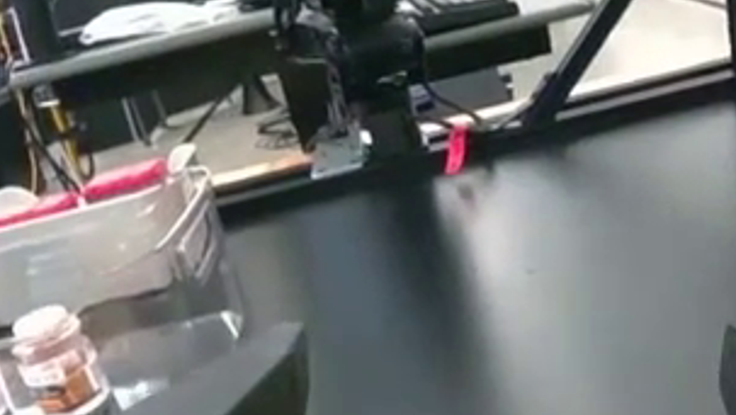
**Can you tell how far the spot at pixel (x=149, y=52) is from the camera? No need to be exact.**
1113 millimetres

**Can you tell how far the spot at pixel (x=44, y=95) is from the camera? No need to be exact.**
1158 millimetres

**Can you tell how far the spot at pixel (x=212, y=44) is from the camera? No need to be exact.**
1113 millimetres

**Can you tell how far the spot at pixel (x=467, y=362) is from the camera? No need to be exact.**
433 millimetres

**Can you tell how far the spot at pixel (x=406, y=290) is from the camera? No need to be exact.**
532 millimetres

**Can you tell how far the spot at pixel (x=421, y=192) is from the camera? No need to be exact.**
703 millimetres

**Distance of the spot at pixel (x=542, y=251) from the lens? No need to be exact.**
532 millimetres

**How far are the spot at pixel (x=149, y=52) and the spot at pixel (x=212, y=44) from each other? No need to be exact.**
86 millimetres

